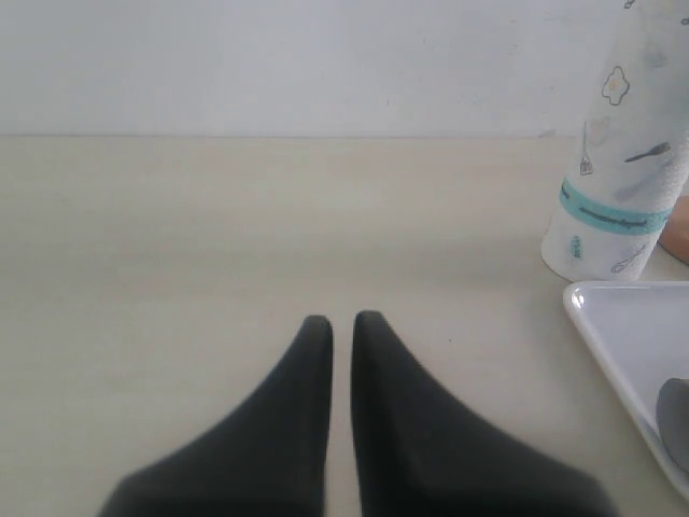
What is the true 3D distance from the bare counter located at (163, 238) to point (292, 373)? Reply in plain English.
Measured in 3D, the distance from the bare counter located at (163, 238) to point (292, 373) is 16.5 in.
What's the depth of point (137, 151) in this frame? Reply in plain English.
Relative to the camera, point (137, 151) sits at a depth of 24.7 in.
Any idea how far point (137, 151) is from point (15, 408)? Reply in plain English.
Point (137, 151) and point (15, 408) sit about 14.6 in from each other.
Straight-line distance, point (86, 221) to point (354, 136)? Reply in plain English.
The vector from point (86, 221) to point (354, 136) has a length of 13.2 in.
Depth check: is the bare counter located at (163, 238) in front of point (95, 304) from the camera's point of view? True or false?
false
